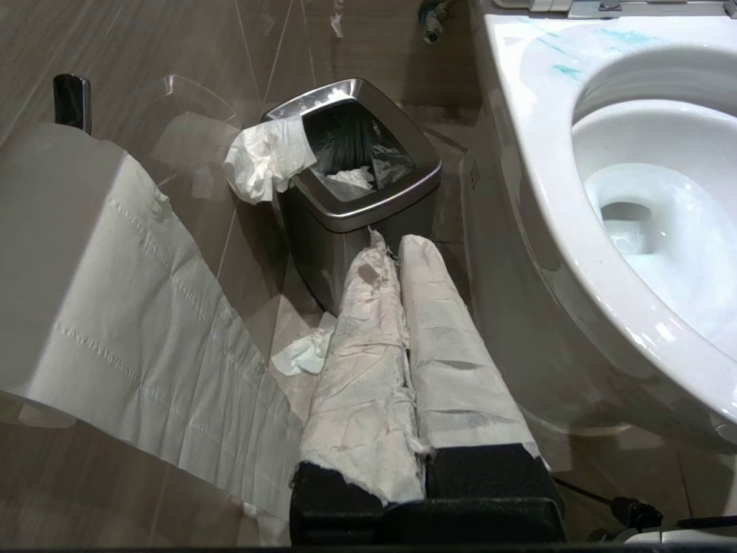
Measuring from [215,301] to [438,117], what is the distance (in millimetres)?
909

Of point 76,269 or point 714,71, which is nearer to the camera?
point 76,269

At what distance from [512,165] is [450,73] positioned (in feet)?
2.107

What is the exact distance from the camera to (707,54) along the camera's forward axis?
54.2cm

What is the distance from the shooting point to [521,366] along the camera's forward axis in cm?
73.3

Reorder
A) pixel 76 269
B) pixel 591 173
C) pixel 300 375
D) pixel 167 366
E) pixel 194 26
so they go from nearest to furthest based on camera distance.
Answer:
pixel 76 269
pixel 167 366
pixel 194 26
pixel 591 173
pixel 300 375

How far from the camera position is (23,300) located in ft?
0.532

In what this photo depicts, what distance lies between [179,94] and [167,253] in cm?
27.5

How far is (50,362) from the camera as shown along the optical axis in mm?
161

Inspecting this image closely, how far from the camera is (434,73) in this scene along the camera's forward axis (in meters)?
1.063

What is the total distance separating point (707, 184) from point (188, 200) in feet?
1.972

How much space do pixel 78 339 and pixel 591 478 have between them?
731 millimetres

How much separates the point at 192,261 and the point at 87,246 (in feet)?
0.265

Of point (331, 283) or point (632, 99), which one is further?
point (331, 283)

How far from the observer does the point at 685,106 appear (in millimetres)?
588

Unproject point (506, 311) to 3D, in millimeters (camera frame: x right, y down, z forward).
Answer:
(195, 50, 726)

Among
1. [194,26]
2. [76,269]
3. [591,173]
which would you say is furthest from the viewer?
[591,173]

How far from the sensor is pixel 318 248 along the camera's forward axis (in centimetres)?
67.9

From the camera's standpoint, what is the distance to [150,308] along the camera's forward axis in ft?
0.727

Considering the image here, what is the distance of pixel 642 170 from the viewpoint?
0.636 m

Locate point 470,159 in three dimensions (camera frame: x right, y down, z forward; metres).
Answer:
(0.184, -0.213, 0.925)

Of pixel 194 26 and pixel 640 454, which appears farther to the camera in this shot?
pixel 640 454

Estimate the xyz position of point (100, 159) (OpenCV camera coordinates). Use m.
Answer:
(-0.108, -0.047, 0.196)
